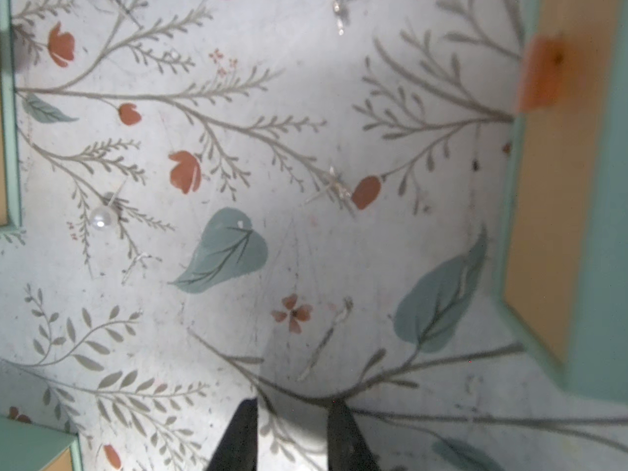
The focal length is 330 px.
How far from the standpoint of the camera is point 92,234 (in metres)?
0.11

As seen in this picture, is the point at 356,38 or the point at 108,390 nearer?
the point at 356,38

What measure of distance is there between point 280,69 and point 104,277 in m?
0.09

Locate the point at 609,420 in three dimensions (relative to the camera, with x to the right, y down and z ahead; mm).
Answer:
(68, 40, 81)

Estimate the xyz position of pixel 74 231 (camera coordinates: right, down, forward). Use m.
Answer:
(-0.082, -0.001, 0.108)

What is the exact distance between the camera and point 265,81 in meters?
0.09

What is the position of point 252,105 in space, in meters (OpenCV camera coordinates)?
(-0.017, -0.033, 0.088)

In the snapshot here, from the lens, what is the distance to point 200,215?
96 mm

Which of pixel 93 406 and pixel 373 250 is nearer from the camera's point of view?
pixel 373 250

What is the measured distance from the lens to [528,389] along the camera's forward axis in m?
0.08

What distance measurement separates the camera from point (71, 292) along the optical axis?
0.11 m

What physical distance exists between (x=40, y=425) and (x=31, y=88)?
0.12 meters

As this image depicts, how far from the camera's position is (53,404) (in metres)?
0.12

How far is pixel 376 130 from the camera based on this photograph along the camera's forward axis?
3.23 inches

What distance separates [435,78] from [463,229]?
0.03 m

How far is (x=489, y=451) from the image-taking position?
89mm

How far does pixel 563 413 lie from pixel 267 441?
79 millimetres

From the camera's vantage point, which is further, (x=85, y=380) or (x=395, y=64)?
(x=85, y=380)

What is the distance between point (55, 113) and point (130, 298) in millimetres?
61

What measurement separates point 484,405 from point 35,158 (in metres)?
0.15

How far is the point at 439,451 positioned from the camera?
0.09 m
